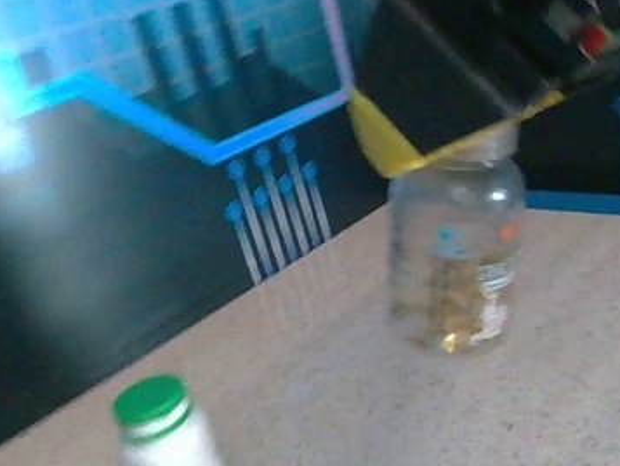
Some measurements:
Prompt: Camera distance of the vial at pixel (169, 451)? [cm] Round it.
Response: 34 centimetres

Prompt: is the green cap at pixel (153, 397) thinner than 6.3 centimetres across
Response: Yes

Prompt: Any idea how far the green cap at pixel (153, 397) is from the vial at pixel (169, 451)? [cm] Round it.
Response: 3 centimetres

Prompt: Estimate depth: the green cap at pixel (153, 397). [cm] Round it.
Response: 35 centimetres

